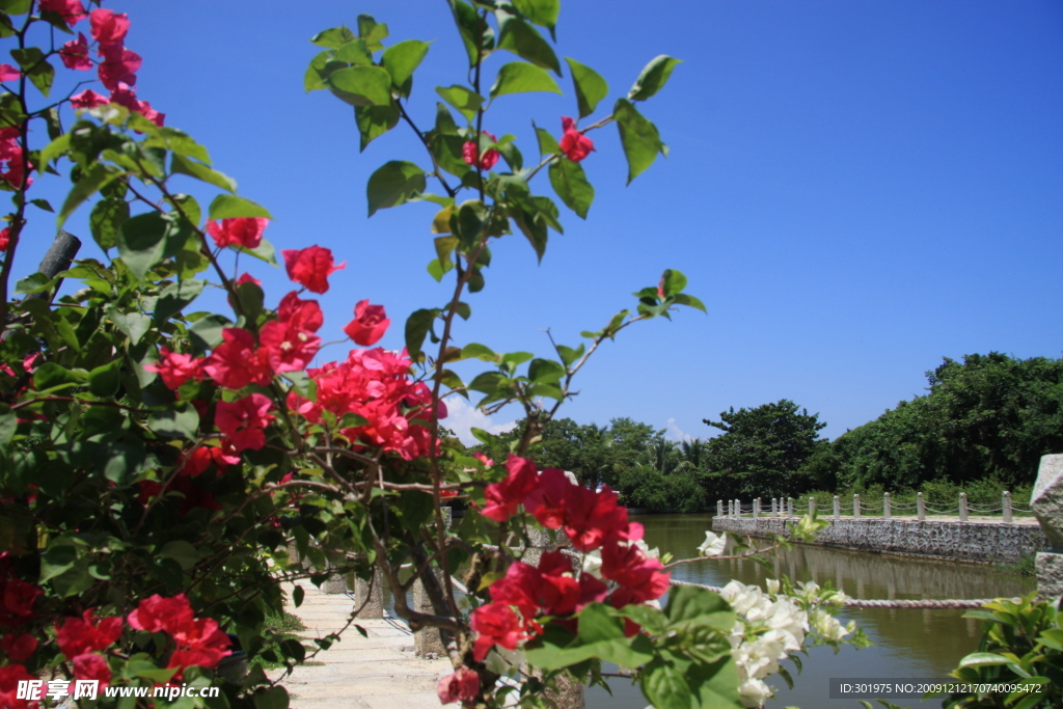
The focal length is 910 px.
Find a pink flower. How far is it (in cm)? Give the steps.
Location: (237, 360)
Edge pixels: (216, 347), (268, 382)
Span in the image = √((268 - 216)² + (382 - 347)²) = 63 px
Real span ≈ 5.1 cm
Depth = focal length · real span / span in the image = 910 · 5.1 / 63 = 73.7 cm
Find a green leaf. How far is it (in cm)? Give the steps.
Location: (636, 138)
Edge pixels: (624, 99), (646, 168)
Span in the image = √((646 - 624)² + (168 - 99)²) = 72 px
Real span ≈ 5.9 cm
Depth = focal length · real span / span in the image = 910 · 5.9 / 72 = 74.6 cm
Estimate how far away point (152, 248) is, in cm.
73.9
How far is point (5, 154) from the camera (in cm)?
105.7
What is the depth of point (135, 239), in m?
0.741
